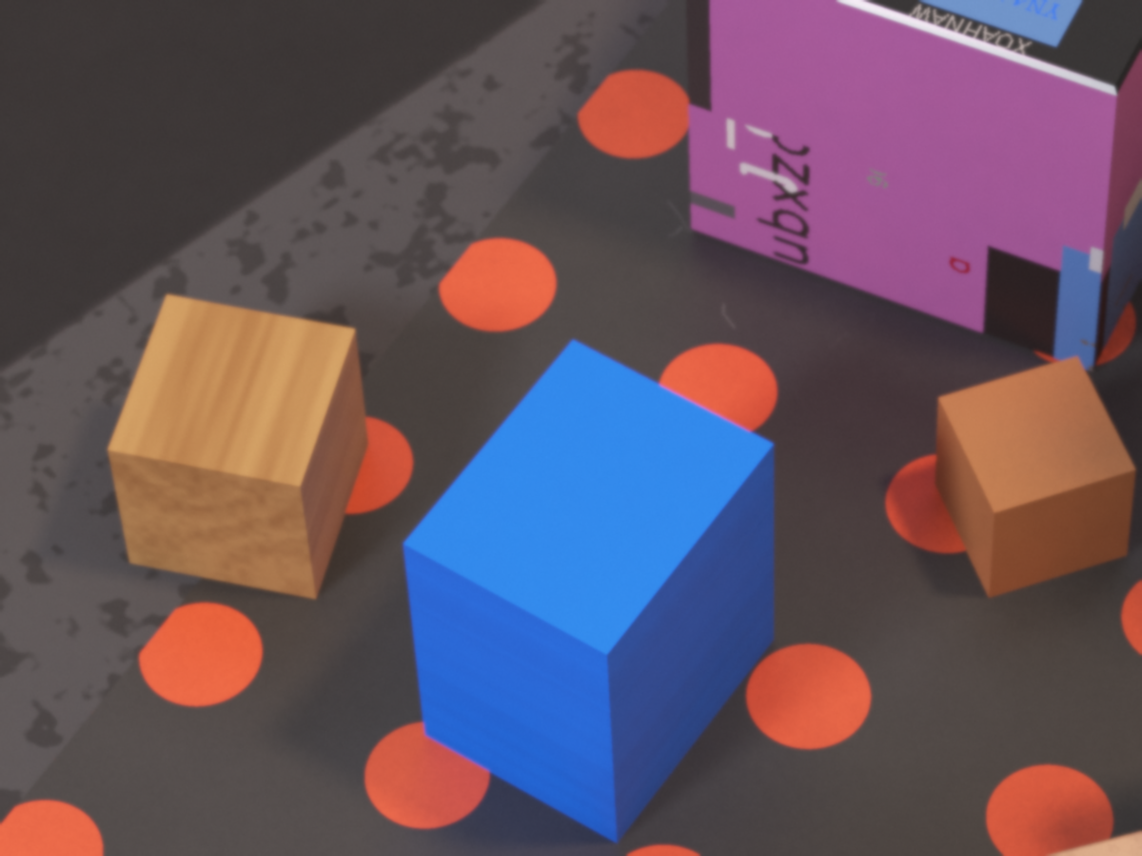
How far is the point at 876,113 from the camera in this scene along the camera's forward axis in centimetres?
75.2

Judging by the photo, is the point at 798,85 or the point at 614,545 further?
the point at 798,85

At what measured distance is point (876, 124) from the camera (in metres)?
0.754

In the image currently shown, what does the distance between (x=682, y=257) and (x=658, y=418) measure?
3.49 inches

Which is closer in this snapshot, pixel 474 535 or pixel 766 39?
pixel 474 535

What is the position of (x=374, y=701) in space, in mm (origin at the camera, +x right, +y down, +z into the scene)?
(-31, 43, 747)

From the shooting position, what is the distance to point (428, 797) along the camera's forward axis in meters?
0.737

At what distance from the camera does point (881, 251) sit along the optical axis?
0.780 meters

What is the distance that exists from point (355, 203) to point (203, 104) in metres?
1.099

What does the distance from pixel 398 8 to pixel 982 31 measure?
1.205 meters

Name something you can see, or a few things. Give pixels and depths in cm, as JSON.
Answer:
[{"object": "block", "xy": [593, 589], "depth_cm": 69.5}]

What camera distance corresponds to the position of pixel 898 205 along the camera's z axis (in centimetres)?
76.8

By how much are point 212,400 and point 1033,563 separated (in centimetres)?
13.1

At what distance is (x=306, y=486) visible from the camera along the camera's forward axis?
0.738 m

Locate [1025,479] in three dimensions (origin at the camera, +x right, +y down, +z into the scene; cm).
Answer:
(7.0, 0.8, 73.9)

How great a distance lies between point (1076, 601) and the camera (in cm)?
75.4

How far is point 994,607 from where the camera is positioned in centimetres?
75.3
